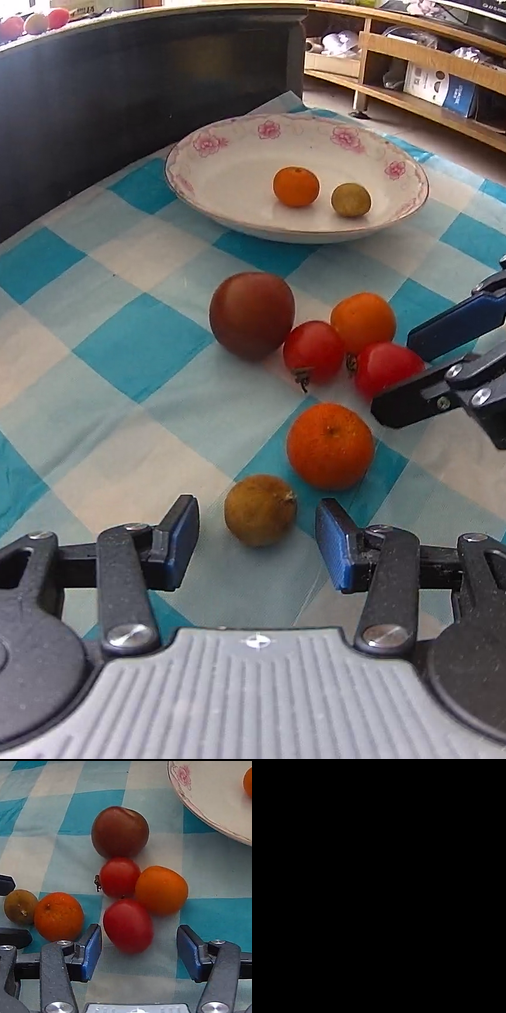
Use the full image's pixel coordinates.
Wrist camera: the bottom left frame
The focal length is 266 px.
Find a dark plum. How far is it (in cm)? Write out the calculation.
Location: (119, 831)
Endpoints: (91, 833), (149, 833)
Size in the image = 149 - 91 = 58 px
Actual size: about 4.2 cm
Distance = focal length * actual size / size in the image = 266 * 4.2 / 58 = 19.3 cm
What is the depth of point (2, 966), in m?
0.07
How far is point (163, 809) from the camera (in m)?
0.23
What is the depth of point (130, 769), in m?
0.27
